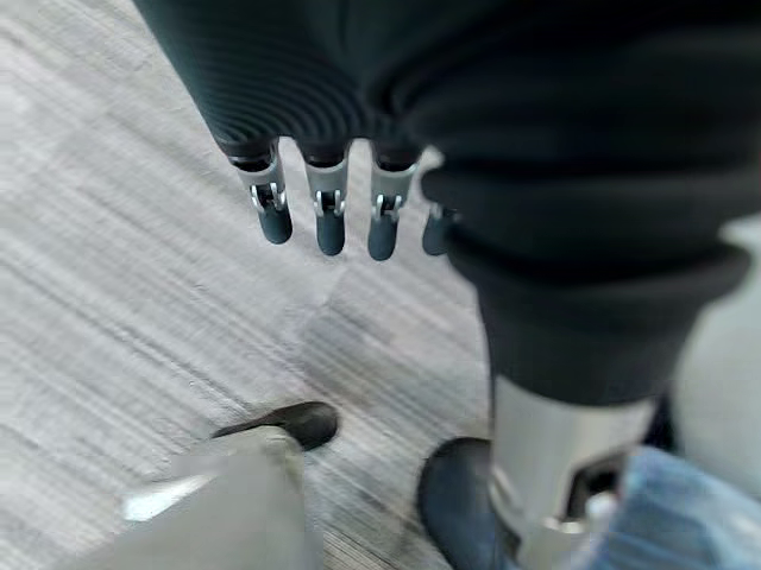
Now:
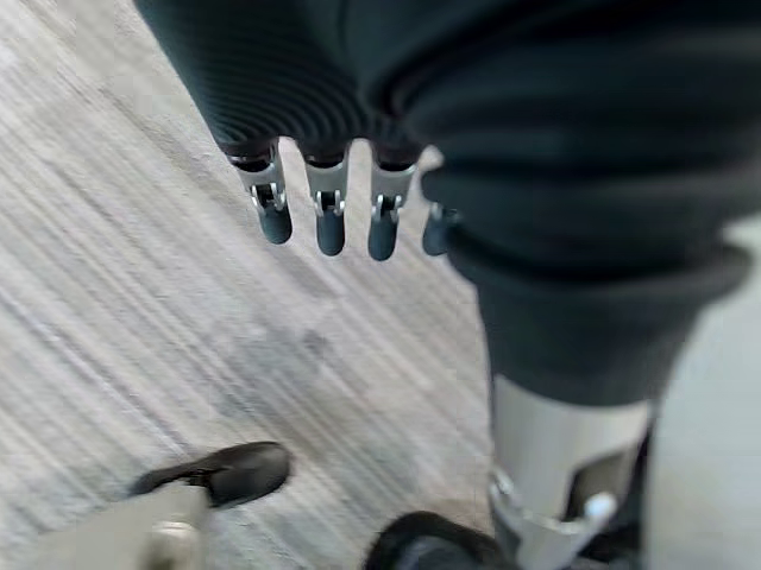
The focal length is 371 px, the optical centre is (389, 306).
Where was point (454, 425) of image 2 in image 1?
[476, 355]
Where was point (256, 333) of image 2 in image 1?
[283, 302]
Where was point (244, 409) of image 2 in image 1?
[287, 369]
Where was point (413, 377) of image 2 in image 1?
[430, 318]
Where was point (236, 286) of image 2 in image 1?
[258, 266]
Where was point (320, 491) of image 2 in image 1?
[366, 428]
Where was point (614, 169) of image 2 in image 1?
on the gripper
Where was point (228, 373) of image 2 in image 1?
[268, 341]
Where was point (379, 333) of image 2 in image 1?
[393, 284]
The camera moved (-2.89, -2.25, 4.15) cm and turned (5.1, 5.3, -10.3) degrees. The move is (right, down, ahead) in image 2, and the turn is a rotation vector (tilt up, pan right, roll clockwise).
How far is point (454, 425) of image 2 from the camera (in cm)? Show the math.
Match in image 1: (476, 355)
Lens distortion: small
With the camera's turn undone = (476, 355) rotated by (-5.1, -5.3, 10.3) degrees = (429, 400)
Disparity in x = 429 - 454 = -25 px
Pixels from centre = 429 - 389 = 40 px
Depth = (focal length * move right - pixels from centre * move ahead) / disparity = (371 * (-2.89) - 40 * 4.15) / (-25) = (-1072.19 - 166) / (-25) = -1238.19 / (-25) = 49.5 cm
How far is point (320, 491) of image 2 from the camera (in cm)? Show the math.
Match in image 1: (366, 428)
Lens distortion: small
With the camera's turn undone = (366, 428) rotated by (-5.1, -5.3, 10.3) degrees = (304, 458)
Disparity in y = 458 - 491 = -33 px
Pixels from centre = 458 - 306 = 152 px
Depth = (focal length * move down - pixels from centre * move ahead) / disparity = (371 * (-2.25) - 152 * 4.15) / (-33) = (-834.75 - 630.8) / (-33) = -1465.55 / (-33) = 44.4 cm
